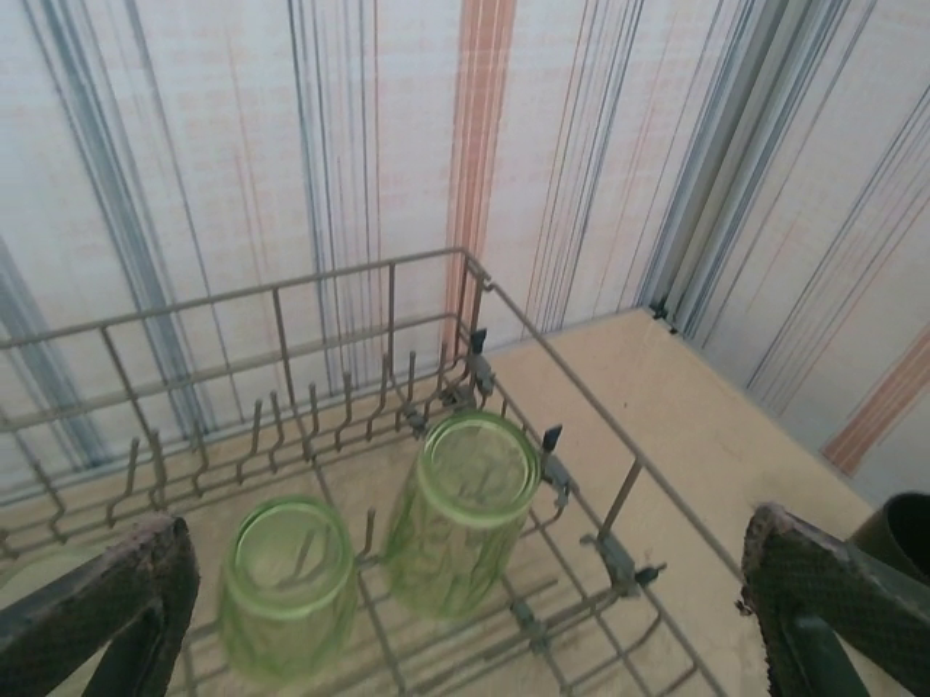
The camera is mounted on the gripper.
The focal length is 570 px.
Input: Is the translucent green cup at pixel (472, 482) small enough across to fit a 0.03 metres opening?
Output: No.
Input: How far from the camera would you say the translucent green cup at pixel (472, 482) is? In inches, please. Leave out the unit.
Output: 10.8
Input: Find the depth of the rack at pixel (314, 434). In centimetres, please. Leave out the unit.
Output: 49.1
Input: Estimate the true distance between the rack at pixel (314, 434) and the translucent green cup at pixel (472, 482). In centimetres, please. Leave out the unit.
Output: 25.4
